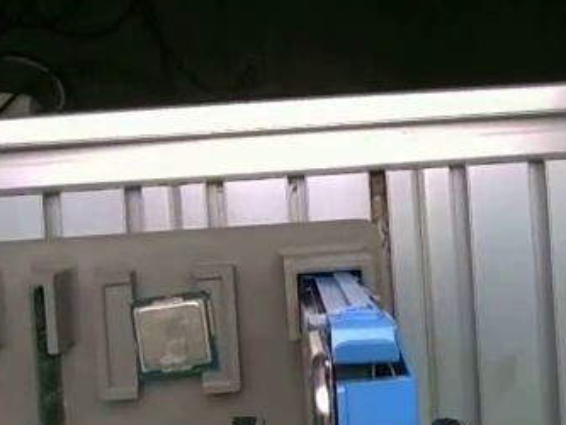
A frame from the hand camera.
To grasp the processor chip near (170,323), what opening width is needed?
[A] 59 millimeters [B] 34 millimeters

B

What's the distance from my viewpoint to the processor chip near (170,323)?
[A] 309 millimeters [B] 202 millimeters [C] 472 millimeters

A

